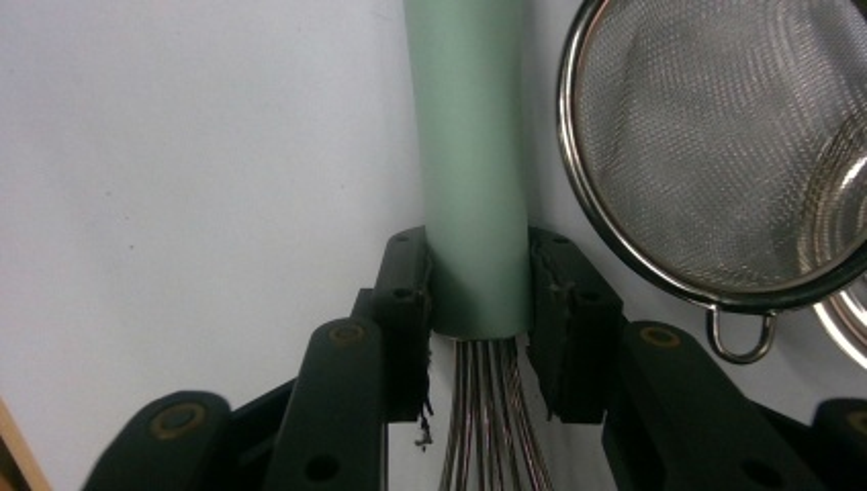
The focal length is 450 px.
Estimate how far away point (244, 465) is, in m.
0.061
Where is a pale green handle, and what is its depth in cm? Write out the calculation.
Pixel: (461, 31)
Endpoints: (425, 170), (521, 167)
Apparent size = sqrt((521 - 425)^2 + (170 - 167)^2) = 96 px
Actual size: about 1.8 cm
Distance = focal length * actual size / apparent size = 450 * 1.8 / 96 = 8.4 cm
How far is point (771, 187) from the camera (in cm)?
10.2
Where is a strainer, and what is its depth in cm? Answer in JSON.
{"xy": [712, 105], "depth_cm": 10.2}
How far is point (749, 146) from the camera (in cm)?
10.2
